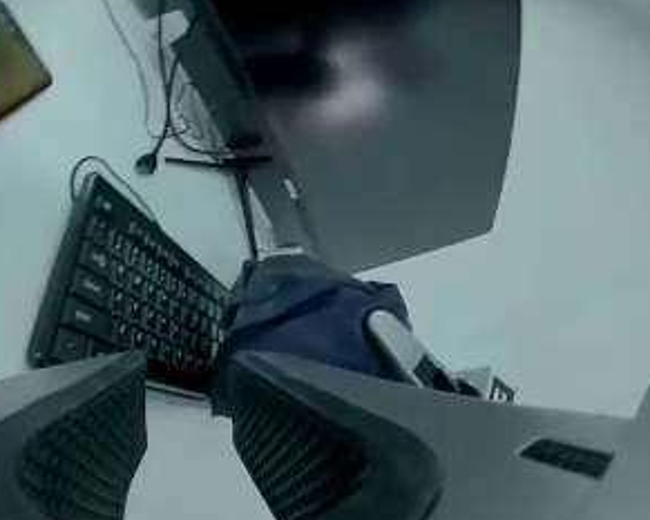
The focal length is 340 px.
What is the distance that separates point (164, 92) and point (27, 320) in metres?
0.35

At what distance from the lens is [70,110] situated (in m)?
0.19

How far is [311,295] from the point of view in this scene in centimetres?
27.1

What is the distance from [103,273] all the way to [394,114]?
395mm

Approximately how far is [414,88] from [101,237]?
397 millimetres

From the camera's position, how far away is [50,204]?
16.2cm

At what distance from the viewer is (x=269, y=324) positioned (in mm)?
259

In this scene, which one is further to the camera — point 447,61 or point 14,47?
point 447,61

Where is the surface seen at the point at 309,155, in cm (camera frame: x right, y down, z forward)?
(-1.7, -14.3, 45.8)

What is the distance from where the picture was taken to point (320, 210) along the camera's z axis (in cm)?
56.2

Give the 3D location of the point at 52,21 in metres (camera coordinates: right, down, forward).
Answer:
(-0.208, -0.196, 0.166)

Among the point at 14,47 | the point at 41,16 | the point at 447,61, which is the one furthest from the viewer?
the point at 447,61

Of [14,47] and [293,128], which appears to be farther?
[293,128]

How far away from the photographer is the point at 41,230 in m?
0.15

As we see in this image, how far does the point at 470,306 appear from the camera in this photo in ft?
3.29

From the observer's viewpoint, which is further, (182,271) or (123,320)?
(182,271)

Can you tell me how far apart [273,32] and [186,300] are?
28.7cm

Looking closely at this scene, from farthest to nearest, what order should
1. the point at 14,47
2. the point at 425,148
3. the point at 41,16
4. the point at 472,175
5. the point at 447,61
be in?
the point at 472,175 → the point at 425,148 → the point at 447,61 → the point at 41,16 → the point at 14,47

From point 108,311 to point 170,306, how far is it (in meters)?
0.08

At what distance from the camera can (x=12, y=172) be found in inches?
5.19

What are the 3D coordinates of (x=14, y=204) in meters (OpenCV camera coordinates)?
(-0.171, -0.025, 0.133)

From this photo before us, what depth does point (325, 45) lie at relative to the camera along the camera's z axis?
33.1cm

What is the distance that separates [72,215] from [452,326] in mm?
982
